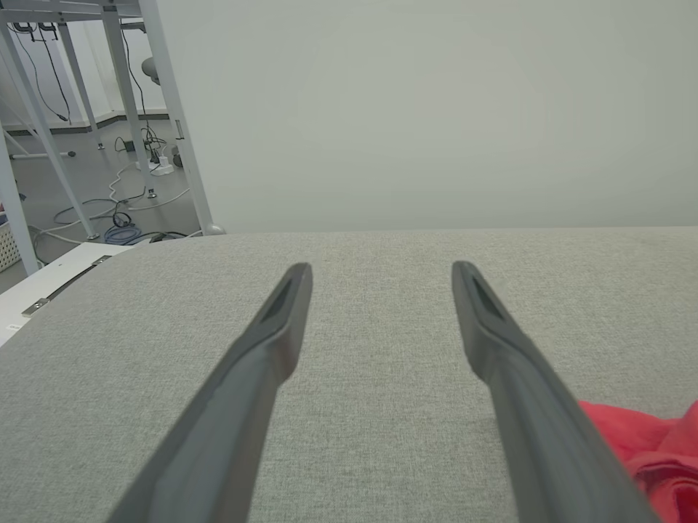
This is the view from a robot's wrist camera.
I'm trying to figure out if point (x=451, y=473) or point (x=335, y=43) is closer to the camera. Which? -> point (x=451, y=473)
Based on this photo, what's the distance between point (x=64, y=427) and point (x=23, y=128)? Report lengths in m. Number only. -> 3.236
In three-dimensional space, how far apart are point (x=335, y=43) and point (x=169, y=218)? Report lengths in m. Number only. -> 1.107
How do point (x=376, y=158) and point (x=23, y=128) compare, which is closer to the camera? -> point (x=376, y=158)
